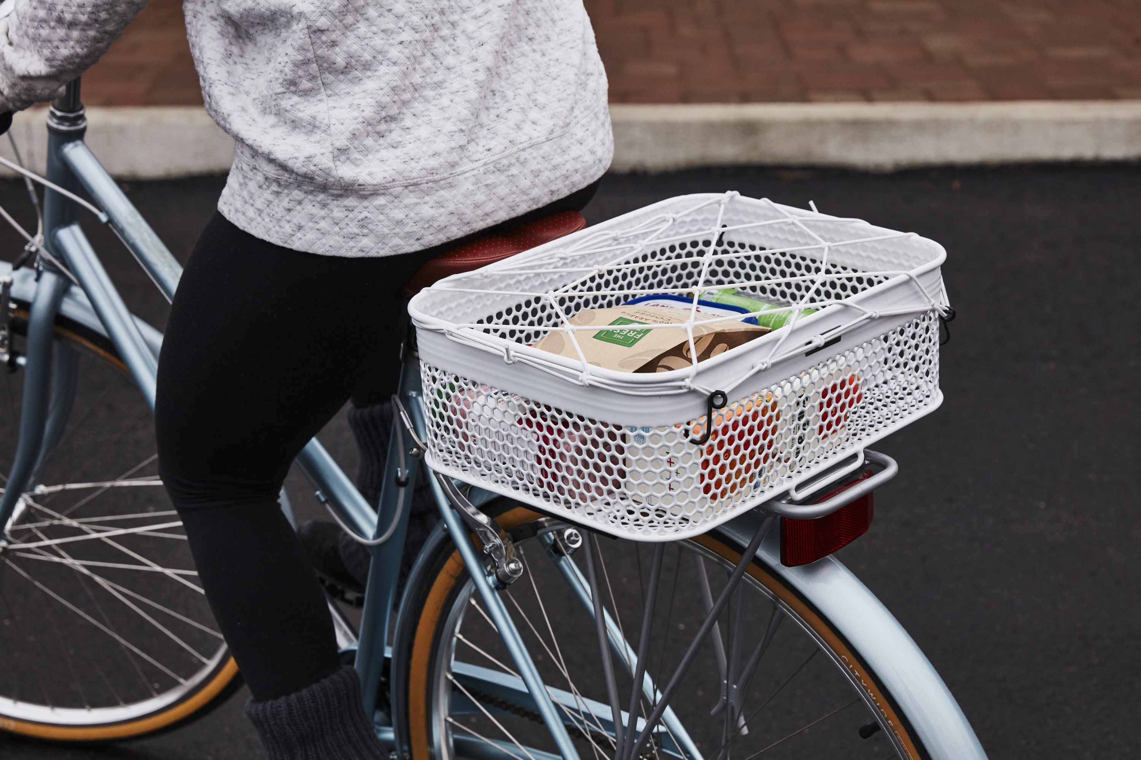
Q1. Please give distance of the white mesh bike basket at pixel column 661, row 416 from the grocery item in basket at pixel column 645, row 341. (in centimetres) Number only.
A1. 12.4

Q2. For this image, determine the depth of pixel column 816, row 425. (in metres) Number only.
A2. 1.288

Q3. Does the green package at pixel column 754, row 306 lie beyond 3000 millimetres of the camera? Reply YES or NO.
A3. NO

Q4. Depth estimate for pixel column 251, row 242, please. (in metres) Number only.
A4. 1.423

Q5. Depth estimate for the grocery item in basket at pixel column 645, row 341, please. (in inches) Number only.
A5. 51.4

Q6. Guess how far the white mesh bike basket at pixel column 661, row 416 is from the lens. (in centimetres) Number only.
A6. 119.4

